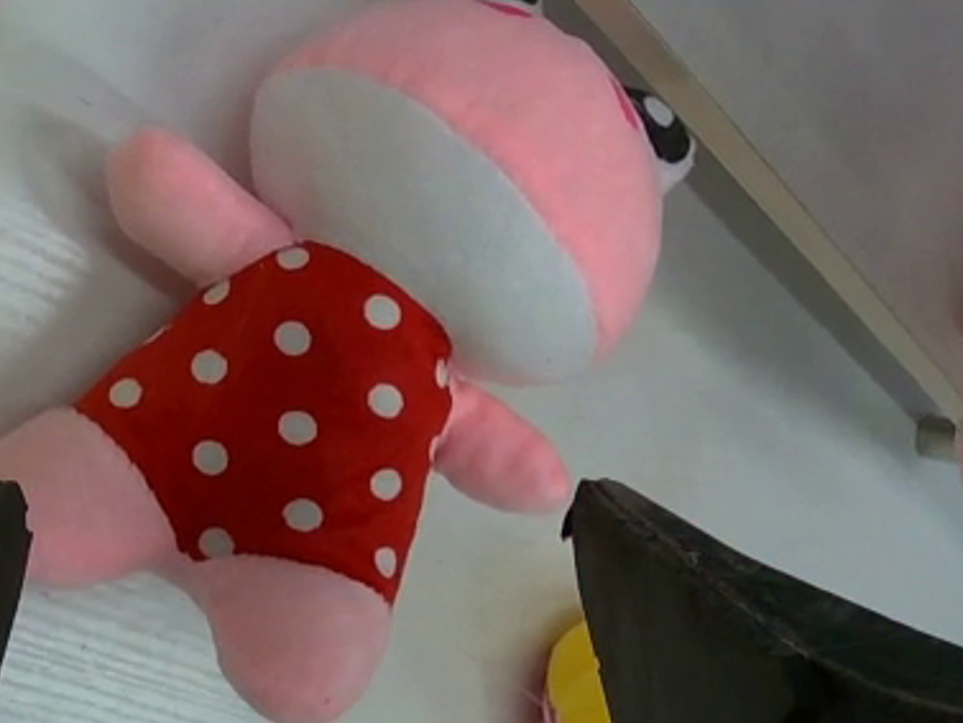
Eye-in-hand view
- How wide does the hand have to open to take the red dotted shirt in mm?
= 74
- depth from camera for the dotted pink toy at <445, 233>
[mm]
= 211
- Give me the range from the camera to the red dotted shirt. [mm]
= 218
